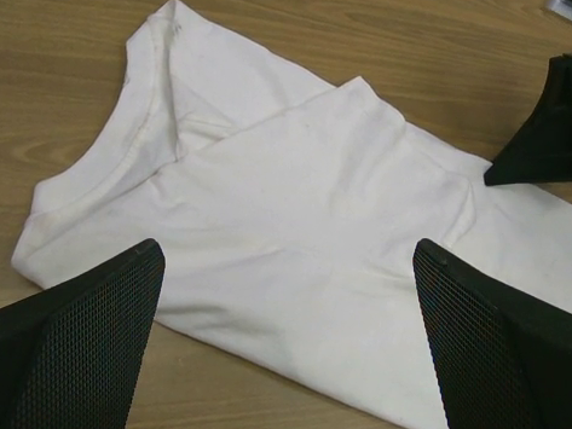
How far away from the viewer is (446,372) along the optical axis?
0.119 metres

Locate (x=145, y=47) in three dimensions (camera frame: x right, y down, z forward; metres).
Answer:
(-0.107, -0.127, 0.358)

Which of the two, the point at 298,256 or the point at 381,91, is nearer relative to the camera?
the point at 298,256

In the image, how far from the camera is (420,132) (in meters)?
0.415

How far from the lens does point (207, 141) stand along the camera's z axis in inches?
13.64

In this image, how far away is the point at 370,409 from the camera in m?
0.324

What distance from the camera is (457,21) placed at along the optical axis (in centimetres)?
50.5

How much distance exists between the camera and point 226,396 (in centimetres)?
30.2

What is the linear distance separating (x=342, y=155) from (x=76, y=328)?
12.01 inches

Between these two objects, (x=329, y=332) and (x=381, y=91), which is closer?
(x=329, y=332)

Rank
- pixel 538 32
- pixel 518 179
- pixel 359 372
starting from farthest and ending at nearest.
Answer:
pixel 538 32 > pixel 518 179 > pixel 359 372

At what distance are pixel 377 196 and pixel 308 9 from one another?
0.641 ft

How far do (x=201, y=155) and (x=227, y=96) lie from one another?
0.191ft

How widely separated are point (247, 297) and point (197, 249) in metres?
0.046

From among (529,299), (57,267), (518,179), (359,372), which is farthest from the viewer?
(518,179)

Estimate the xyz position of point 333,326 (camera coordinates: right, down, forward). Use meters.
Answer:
(0.033, 0.079, 0.335)

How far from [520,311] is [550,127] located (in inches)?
14.12

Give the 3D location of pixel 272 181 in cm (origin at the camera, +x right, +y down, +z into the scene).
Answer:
(-1.0, -2.4, 35.2)

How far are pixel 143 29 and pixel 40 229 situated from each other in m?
0.172

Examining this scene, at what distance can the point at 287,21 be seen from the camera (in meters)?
0.422

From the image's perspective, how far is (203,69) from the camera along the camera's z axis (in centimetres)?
36.7

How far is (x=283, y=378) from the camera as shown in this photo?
317mm

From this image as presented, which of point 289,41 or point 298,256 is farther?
point 289,41
